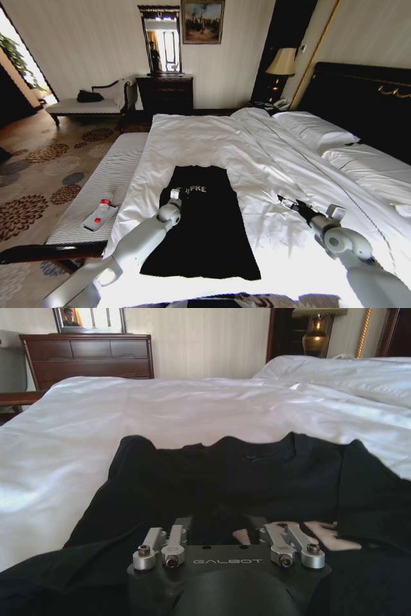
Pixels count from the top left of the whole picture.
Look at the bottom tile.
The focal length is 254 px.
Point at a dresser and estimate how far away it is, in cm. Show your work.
Position in the image: (90, 356)
Opposite edges: (28, 363), (152, 353)
Span in pixels = √((152 - 28)² + (363 - 353)²) = 124 px
Physical span ≈ 115.1 cm
Distance from the camera = focal length × physical span / span in pixels = 254 × 115.1 / 124 = 235.8 cm
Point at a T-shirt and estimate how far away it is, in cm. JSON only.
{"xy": [257, 482], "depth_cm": 32.7}
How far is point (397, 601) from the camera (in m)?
0.179
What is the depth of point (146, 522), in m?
0.241
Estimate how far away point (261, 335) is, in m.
3.301
